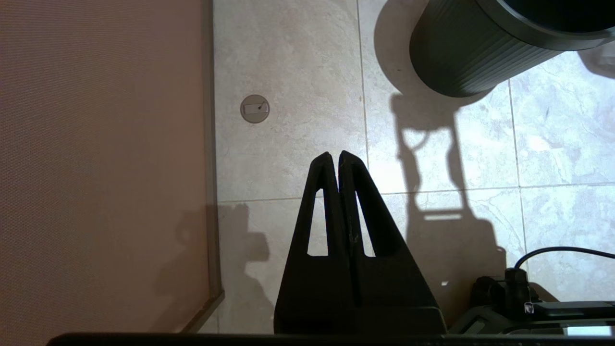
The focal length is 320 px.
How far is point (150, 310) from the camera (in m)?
0.38
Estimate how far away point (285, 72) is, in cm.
64.0
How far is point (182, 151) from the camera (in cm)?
47.4
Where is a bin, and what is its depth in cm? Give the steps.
Location: (461, 53)
Endpoints: (409, 48), (591, 48)
Size in pixels = 591 - 409 = 182 px
Physical size ≈ 29.6 cm
Distance = focal length × physical size / size in pixels = 320 × 29.6 / 182 = 52.0 cm
